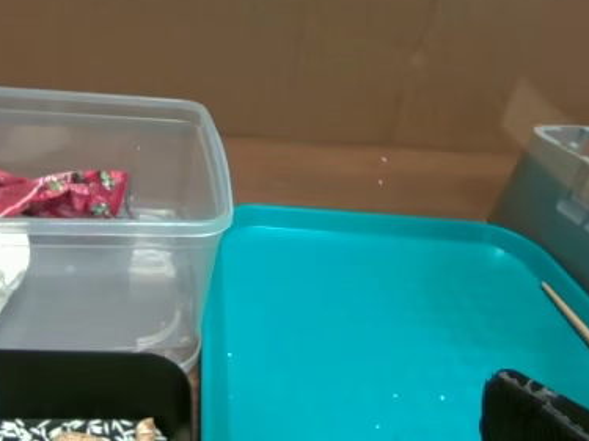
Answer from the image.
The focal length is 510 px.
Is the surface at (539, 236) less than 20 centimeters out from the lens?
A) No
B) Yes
A
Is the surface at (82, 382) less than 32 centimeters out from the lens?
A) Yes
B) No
A
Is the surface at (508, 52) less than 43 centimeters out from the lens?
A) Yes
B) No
B
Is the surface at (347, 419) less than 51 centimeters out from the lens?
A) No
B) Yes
B
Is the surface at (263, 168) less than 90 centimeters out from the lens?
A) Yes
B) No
A
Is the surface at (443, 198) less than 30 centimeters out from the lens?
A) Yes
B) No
B
